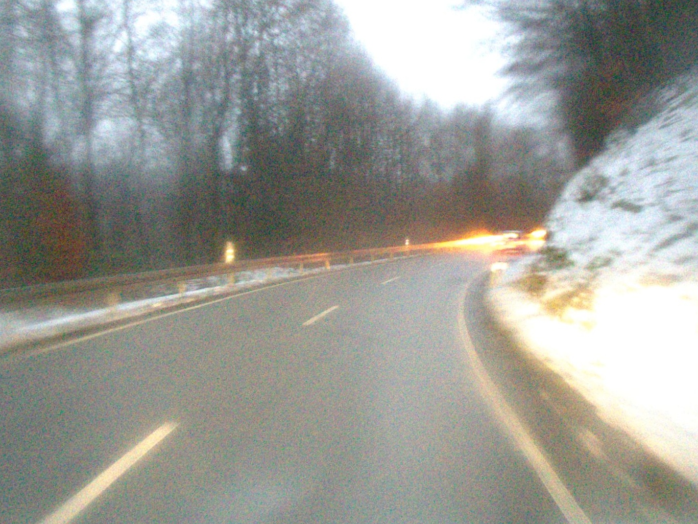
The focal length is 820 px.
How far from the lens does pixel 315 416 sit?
7.23 m

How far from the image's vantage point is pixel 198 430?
6.66m

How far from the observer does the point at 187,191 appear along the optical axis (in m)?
33.4

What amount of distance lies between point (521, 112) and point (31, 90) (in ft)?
59.2

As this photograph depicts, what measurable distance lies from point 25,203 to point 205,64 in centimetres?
1117

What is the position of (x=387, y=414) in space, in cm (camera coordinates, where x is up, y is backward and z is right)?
(-130, -740, 34)

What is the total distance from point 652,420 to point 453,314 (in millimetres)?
10111

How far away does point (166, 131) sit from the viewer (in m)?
29.0

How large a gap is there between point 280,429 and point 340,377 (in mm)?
2824

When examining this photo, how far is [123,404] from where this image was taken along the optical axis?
7564 millimetres

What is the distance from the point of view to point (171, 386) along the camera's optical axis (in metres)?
8.56

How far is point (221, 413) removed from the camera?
294 inches

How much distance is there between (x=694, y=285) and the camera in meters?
10.2

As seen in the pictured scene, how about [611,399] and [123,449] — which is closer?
[123,449]

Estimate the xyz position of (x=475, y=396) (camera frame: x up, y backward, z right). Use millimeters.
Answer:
(-1317, -8504, 1306)

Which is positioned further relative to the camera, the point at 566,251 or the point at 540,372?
the point at 566,251

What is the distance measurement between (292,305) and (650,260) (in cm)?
894

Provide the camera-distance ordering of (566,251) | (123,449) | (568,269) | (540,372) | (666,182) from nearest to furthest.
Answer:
1. (123,449)
2. (540,372)
3. (666,182)
4. (568,269)
5. (566,251)

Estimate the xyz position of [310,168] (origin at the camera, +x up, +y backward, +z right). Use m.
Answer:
(5.54, -51.42, -2.39)

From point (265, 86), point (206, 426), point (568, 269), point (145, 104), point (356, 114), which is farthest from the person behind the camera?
point (356, 114)

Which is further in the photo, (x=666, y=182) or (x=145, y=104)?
(x=145, y=104)

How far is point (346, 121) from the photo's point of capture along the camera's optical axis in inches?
1676

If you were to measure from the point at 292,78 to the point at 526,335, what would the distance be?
27963 mm
